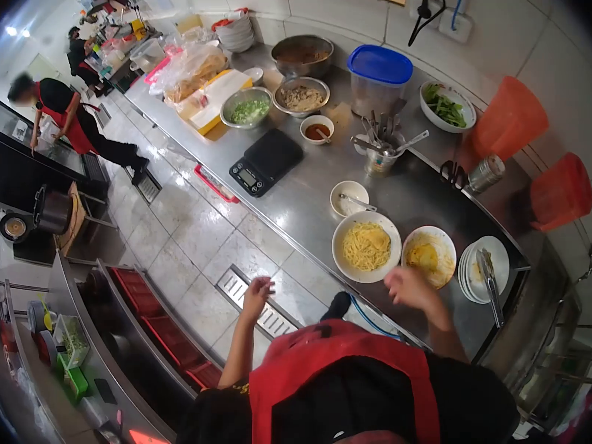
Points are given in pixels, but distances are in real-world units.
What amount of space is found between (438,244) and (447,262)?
0.169 feet

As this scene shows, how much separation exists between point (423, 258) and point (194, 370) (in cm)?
126.5

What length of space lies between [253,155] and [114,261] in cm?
189.6

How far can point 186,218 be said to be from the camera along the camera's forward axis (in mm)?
1578

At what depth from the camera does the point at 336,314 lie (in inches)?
48.15

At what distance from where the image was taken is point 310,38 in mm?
640

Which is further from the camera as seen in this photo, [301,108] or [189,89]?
[189,89]

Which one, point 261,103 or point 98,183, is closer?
point 261,103

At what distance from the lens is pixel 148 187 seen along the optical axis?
1.74 m

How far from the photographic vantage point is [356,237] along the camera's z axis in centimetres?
51.0

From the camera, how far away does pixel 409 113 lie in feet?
1.77

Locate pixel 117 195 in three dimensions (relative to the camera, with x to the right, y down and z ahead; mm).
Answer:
(-1798, -276, 1771)

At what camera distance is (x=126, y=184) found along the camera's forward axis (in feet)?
5.86

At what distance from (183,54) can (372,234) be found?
96.4 cm

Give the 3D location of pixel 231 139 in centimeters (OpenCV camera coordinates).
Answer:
(-20.7, -26.5, 68.3)

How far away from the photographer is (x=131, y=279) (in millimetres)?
1248

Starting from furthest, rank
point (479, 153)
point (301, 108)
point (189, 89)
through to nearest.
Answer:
point (189, 89) → point (301, 108) → point (479, 153)

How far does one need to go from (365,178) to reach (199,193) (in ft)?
4.57

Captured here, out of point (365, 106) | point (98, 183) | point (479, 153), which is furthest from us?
point (98, 183)

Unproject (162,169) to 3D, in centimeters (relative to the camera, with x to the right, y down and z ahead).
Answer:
(-123.3, -49.3, 181.7)

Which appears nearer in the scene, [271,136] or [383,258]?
[383,258]

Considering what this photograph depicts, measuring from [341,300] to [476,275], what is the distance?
92.7 cm

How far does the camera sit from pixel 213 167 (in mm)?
658
